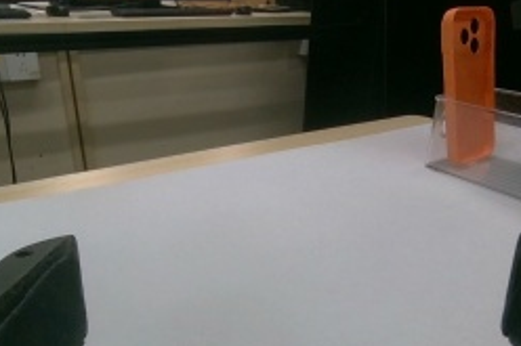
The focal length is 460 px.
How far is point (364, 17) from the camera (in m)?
1.39
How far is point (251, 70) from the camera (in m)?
1.71
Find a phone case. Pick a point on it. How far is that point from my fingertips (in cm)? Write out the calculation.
Where the fingertips would meet: pixel (290, 251), depth ≈ 11.2 cm
Phone case: pixel (469, 22), depth ≈ 43.5 cm
Forward = object depth - fingertip depth = 43.5 - 11.2 = 32.3 cm
Right of the fingertips ≈ 20.4 cm
Down from the fingertips ≈ -20.2 cm
Distance = sqrt(forward^2 + right^2 + down^2) = sqrt(32.3^2 + 20.4^2 + (-20.2)^2) = 43.2 cm
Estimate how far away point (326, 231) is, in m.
0.34
